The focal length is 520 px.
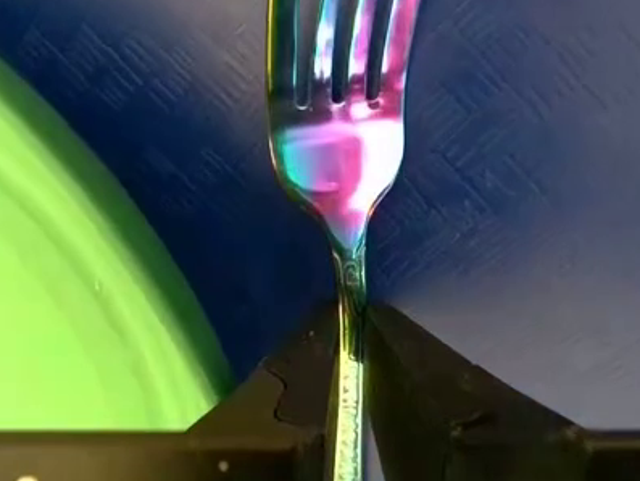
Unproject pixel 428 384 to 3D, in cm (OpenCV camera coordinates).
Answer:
(1.4, 1.9, 6.9)

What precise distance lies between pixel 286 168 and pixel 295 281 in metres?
0.03

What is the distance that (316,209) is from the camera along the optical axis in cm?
10.0

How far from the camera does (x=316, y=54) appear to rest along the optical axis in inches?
3.63

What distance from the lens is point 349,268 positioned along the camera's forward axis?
0.10 metres

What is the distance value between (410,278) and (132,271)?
5.9cm

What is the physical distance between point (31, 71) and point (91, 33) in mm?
17

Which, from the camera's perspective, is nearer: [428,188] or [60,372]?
[428,188]

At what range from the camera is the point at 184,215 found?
0.12 metres

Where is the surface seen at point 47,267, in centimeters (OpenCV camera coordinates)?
(-6.4, 0.6, 12.0)

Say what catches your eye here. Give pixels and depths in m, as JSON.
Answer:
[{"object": "fork", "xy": [339, 154], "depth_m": 0.097}]

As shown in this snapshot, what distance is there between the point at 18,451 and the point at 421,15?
3.40 inches

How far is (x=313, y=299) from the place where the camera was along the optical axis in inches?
4.54

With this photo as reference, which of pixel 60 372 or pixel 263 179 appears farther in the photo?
pixel 60 372

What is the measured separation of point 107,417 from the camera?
135 mm

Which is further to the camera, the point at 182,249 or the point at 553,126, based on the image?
the point at 182,249

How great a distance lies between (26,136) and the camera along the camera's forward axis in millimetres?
103

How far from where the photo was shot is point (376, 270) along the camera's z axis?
0.11m
